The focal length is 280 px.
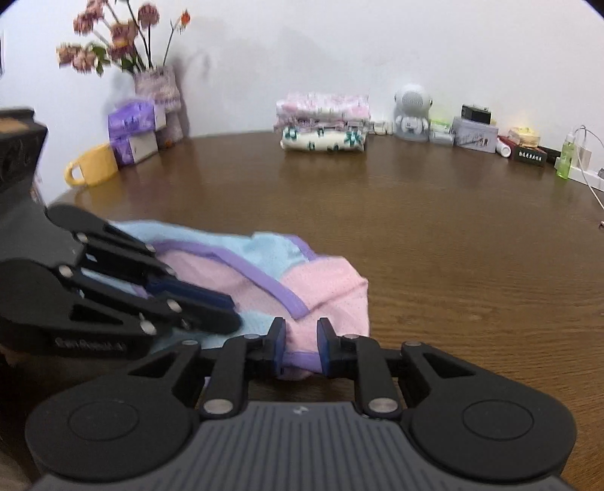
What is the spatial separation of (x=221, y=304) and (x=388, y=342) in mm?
112

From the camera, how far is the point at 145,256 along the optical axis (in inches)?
6.39

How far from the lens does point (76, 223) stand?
5.62 inches

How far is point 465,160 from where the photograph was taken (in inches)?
17.83

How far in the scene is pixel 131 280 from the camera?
0.162 meters

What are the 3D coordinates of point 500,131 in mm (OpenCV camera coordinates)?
(519, -314, 541)

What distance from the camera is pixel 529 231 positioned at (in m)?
0.258

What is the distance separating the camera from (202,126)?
2.501ft

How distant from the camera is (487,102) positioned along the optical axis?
1.688 feet

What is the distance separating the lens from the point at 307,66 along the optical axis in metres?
0.597

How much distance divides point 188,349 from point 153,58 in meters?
0.950

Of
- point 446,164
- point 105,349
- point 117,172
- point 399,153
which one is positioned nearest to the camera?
point 105,349

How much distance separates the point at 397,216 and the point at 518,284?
15.1cm

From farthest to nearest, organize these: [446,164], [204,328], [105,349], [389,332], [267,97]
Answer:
[267,97] > [446,164] > [389,332] > [204,328] > [105,349]

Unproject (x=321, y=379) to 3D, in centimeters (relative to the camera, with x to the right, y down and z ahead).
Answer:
(1.2, 7.3, 15.1)

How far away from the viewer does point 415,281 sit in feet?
0.704

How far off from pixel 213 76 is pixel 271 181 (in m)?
0.523

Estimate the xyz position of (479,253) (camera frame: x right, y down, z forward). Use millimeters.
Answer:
(175, 1, 234)

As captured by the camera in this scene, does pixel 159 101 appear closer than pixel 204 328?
No

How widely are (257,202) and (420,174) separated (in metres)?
0.250

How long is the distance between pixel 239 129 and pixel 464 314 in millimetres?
754

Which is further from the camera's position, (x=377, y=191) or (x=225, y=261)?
(x=377, y=191)

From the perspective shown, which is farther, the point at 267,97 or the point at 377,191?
the point at 267,97
